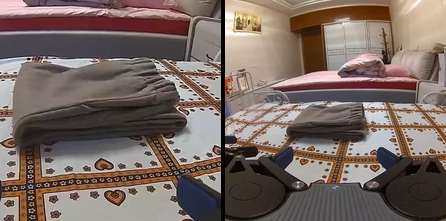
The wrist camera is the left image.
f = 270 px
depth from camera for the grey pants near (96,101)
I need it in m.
About 0.393 m.

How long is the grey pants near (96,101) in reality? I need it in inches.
About 11.0 in.

